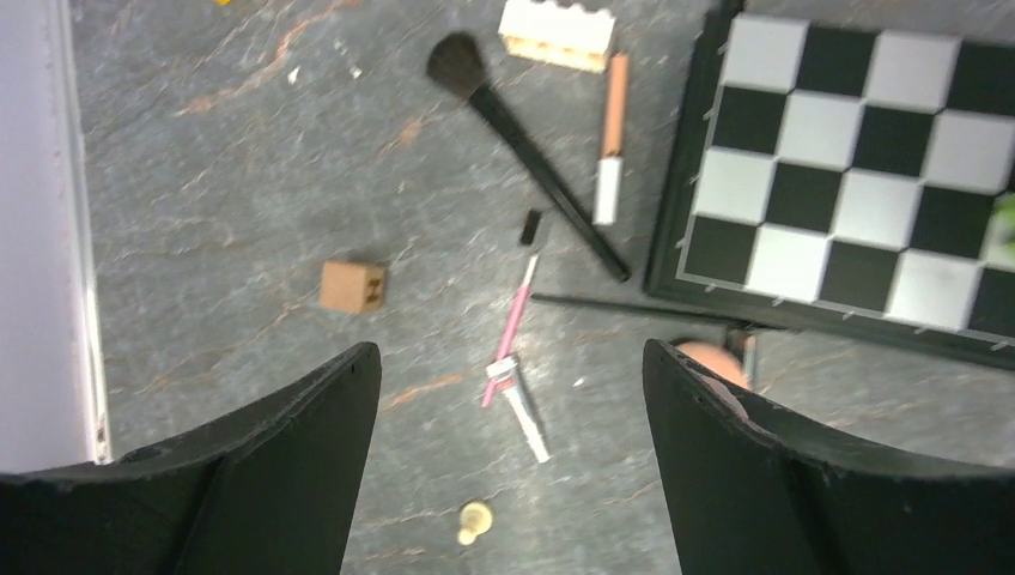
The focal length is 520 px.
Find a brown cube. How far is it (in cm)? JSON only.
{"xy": [352, 289], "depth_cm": 32.8}
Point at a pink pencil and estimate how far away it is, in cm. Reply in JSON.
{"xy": [512, 330], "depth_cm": 33.7}
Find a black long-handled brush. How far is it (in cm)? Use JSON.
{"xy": [528, 144], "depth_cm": 32.3}
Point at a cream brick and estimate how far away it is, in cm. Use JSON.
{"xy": [557, 29], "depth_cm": 29.6}
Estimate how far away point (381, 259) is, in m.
0.355
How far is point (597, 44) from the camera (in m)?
0.292
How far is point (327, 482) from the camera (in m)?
0.106
